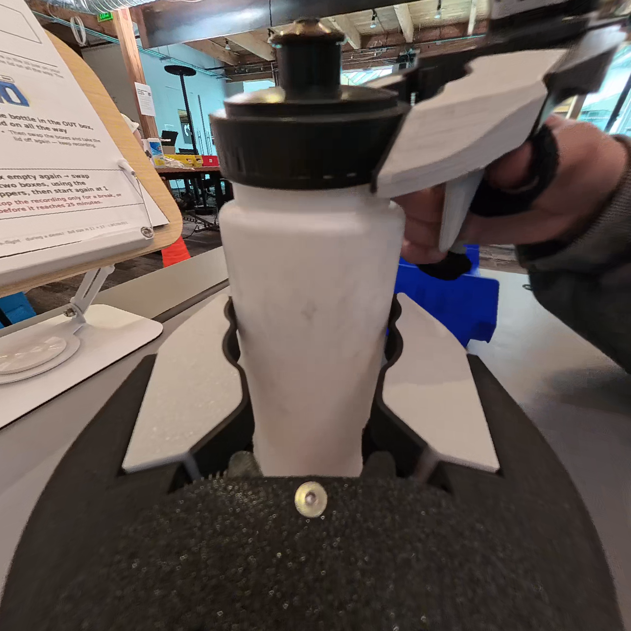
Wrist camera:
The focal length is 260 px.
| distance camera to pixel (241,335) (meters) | 0.114 |
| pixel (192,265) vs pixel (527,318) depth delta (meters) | 0.175 |
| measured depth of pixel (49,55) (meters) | 0.263 |
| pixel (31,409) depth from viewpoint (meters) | 0.235 |
